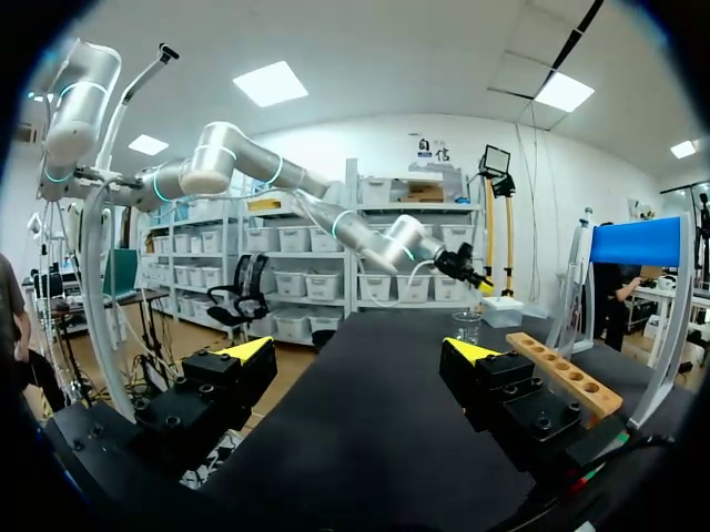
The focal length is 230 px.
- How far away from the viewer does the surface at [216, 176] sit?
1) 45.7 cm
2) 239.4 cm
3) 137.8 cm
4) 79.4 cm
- 1
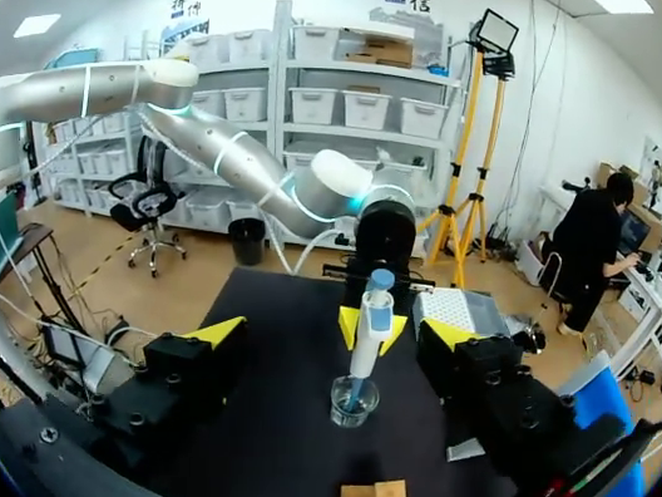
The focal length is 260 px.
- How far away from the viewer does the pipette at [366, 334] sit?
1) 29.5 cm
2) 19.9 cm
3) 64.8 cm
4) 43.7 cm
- 2
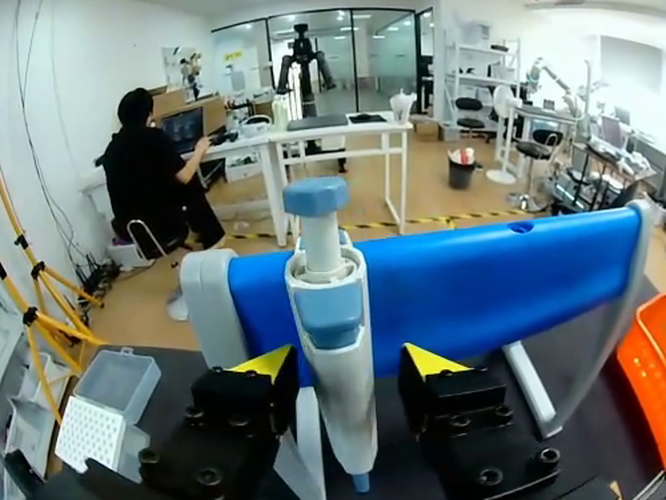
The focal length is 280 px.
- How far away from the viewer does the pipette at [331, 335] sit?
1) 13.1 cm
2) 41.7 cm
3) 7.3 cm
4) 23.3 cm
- 3
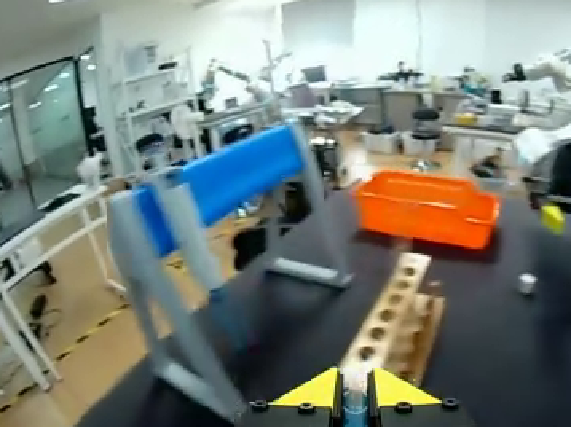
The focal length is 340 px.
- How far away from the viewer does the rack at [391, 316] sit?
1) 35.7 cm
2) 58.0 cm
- 1
